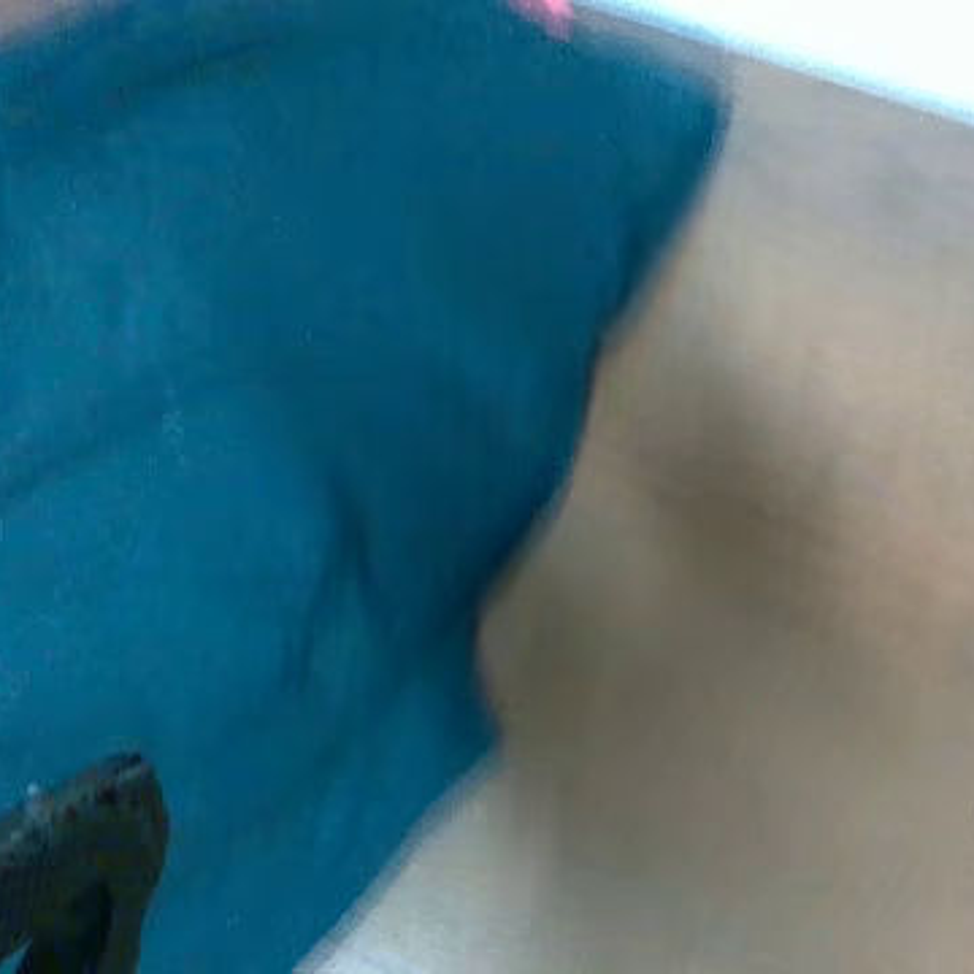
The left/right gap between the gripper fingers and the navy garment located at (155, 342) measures 0.142 metres to the left.
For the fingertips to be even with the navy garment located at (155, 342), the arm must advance 0.213 metres.
